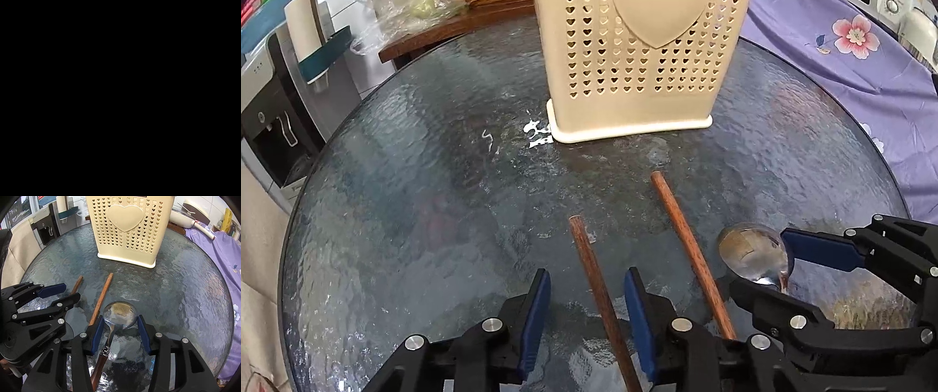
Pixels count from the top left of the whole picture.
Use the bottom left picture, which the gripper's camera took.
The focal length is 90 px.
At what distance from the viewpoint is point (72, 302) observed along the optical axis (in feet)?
0.381

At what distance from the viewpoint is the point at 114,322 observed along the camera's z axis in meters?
0.110

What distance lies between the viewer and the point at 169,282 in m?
0.166

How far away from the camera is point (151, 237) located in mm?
127

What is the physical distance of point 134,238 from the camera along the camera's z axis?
0.454 feet

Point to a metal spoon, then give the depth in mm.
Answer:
[120,313], 114 mm

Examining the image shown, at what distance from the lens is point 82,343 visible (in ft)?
0.213

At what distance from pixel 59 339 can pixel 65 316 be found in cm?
7.8

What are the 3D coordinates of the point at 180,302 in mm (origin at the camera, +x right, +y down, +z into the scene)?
(110, 18, 142)

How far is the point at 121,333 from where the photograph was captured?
120mm

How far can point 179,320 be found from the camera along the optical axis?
126mm

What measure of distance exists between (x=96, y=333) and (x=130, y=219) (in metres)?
0.158

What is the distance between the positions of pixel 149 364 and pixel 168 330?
5.8cm

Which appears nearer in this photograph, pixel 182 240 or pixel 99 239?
pixel 99 239

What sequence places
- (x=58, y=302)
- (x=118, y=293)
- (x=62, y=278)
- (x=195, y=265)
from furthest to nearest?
(x=195, y=265) → (x=62, y=278) → (x=118, y=293) → (x=58, y=302)

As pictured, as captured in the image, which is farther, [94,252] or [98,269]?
[94,252]

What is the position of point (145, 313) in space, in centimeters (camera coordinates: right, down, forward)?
(3.8, 3.0, 13.5)

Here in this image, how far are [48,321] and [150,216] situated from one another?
180 mm
